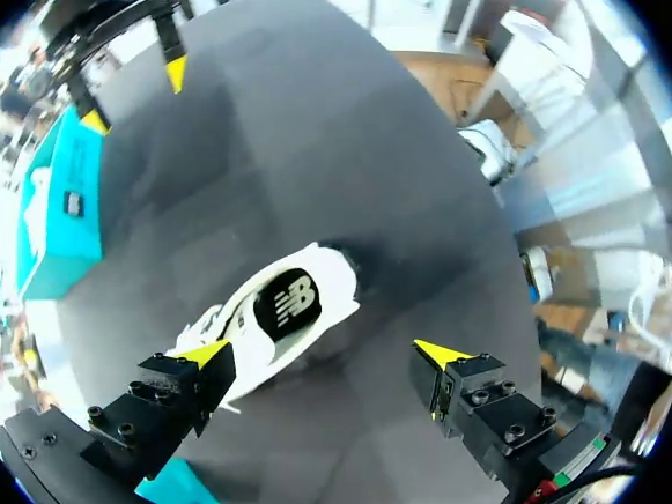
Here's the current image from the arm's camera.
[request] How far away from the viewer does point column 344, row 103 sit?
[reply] I'd estimate 31.6 centimetres.
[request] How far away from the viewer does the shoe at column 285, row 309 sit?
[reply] I'd estimate 24.8 centimetres.
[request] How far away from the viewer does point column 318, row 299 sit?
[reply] I'd estimate 24.2 centimetres.
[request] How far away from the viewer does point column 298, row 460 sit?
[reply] I'd estimate 26.2 centimetres.
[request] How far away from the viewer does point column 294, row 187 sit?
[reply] I'd estimate 30.3 centimetres.
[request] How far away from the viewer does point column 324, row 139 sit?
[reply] I'd estimate 31.0 centimetres.
